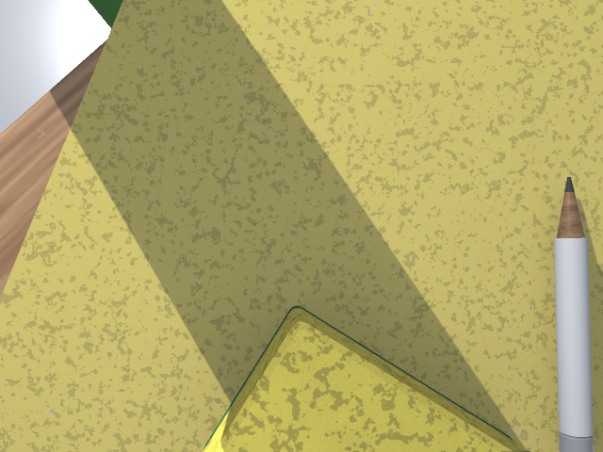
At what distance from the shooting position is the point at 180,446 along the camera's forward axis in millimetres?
200

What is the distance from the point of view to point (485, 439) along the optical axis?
166 millimetres

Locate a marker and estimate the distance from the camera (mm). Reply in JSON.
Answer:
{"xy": [573, 329], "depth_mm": 196}

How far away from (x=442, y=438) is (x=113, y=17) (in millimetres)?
842

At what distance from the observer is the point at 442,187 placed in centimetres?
20.5

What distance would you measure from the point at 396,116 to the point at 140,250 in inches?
4.13

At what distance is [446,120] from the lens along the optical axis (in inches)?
8.09

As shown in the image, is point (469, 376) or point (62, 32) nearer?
point (469, 376)

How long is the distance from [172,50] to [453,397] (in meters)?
0.163

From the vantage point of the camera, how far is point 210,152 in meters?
0.202

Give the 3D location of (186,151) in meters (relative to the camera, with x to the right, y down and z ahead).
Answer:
(-0.042, -0.027, 0.201)

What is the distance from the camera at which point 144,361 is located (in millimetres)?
200

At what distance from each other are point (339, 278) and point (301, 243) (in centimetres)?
1.9

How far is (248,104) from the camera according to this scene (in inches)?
7.97

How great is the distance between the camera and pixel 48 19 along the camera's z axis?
95.1 cm

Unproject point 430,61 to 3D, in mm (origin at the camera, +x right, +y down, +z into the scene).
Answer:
(47, -61, 206)
